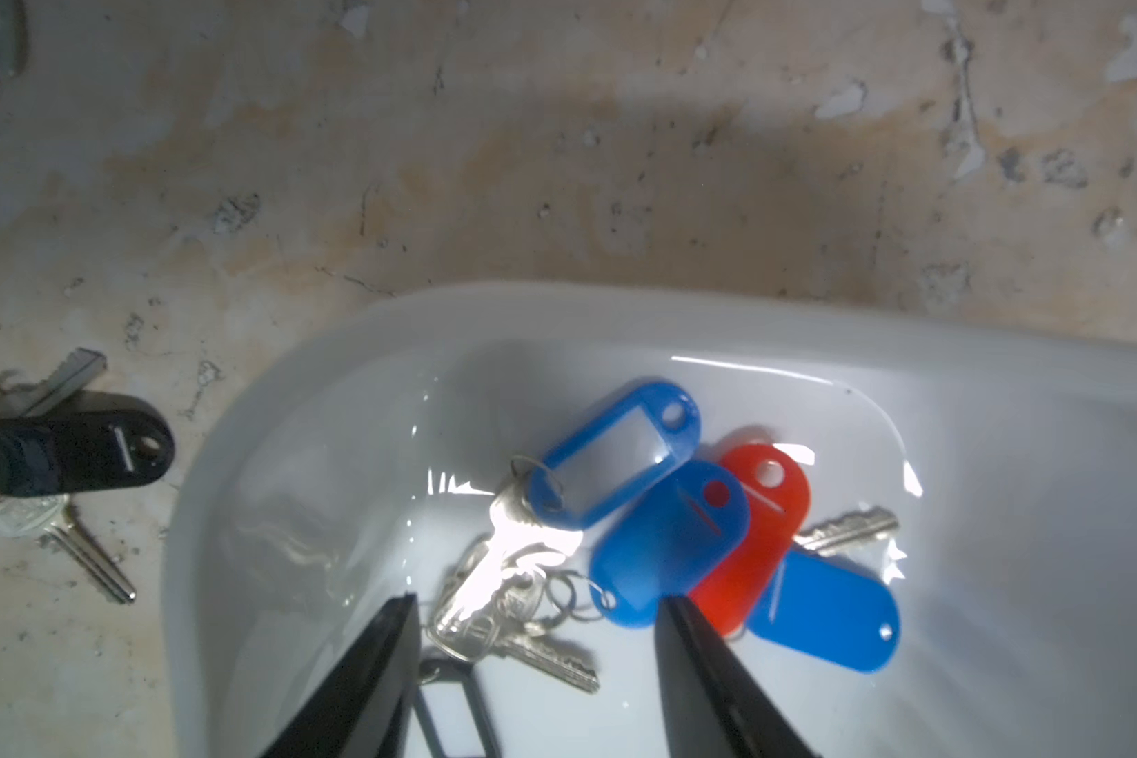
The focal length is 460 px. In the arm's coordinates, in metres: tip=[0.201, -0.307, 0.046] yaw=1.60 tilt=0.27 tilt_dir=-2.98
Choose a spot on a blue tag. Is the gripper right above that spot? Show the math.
Blue tag: pixel (688, 523)
Where the gripper would land: (556, 533)
Offset right in the image ≈ 0.031 m
Offset up in the image ≈ 0.009 m
Image right, in the arm's axes = (cos(yaw), sin(yaw)) = (cos(1.60), sin(1.60)) = (-0.029, 1.000)
Image up, in the arm's axes = (-sin(yaw), cos(yaw)) = (-1.000, -0.029)
Move = offset right × image right + offset up × image up = 0.031 × (-0.029, 1.000) + 0.009 × (-1.000, -0.029) = (-0.010, 0.031) m
Goal = tip + move = (0.201, -0.307) + (-0.010, 0.031) = (0.191, -0.276) m
Length of the move = √((-0.010)² + 0.031²) = 0.033 m
Lined up (within 0.02 m)? 0.033 ≥ 0.02, so no
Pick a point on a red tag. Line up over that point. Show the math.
Red tag: pixel (729, 592)
Where the gripper would land: (556, 533)
Offset right in the image ≈ 0.042 m
Offset up in the image ≈ -0.005 m
Image right, in the arm's axes = (cos(yaw), sin(yaw)) = (cos(1.60), sin(1.60)) = (-0.029, 1.000)
Image up, in the arm's axes = (-sin(yaw), cos(yaw)) = (-1.000, -0.029)
Move = offset right × image right + offset up × image up = 0.042 × (-0.029, 1.000) + (-0.005) × (-1.000, -0.029) = (0.004, 0.042) m
Goal = tip + move = (0.201, -0.307) + (0.004, 0.042) = (0.205, -0.265) m
Length of the move = √(0.004² + 0.042²) = 0.042 m
Lined up to begin with (within 0.02 m)? 0.042 ≥ 0.02, so no
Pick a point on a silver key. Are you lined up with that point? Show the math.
Silver key: pixel (858, 529)
Where the gripper would land: (556, 533)
Offset right in the image ≈ 0.079 m
Offset up in the image ≈ 0.002 m
Image right, in the arm's axes = (cos(yaw), sin(yaw)) = (cos(1.60), sin(1.60)) = (-0.029, 1.000)
Image up, in the arm's axes = (-sin(yaw), cos(yaw)) = (-1.000, -0.029)
Move = offset right × image right + offset up × image up = 0.079 × (-0.029, 1.000) + 0.002 × (-1.000, -0.029) = (-0.004, 0.079) m
Goal = tip + move = (0.201, -0.307) + (-0.004, 0.079) = (0.197, -0.228) m
Length of the move = √((-0.004)² + 0.079²) = 0.079 m
Lined up (within 0.02 m)? 0.079 ≥ 0.02, so no
